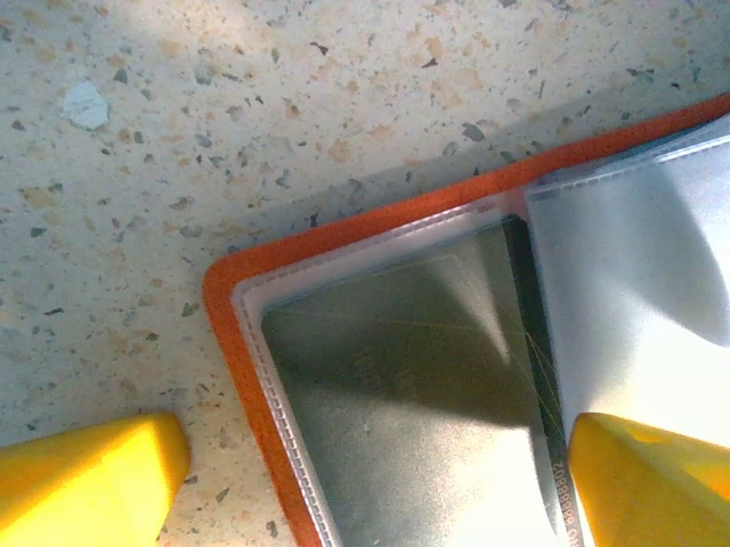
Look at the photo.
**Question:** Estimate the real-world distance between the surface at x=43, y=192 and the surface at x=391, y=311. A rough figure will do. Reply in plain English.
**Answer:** approx 68 millimeters

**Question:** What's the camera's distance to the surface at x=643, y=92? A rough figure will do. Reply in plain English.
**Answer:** The depth is 96 millimeters.

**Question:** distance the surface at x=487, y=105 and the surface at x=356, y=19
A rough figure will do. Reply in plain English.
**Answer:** Close to 31 millimeters.

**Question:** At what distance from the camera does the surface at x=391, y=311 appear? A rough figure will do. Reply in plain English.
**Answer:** The depth is 88 millimeters.

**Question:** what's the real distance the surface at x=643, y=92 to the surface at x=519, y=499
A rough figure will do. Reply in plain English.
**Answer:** 94 millimeters or so.

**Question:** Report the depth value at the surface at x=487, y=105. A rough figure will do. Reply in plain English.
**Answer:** Roughly 91 millimeters from the viewpoint.

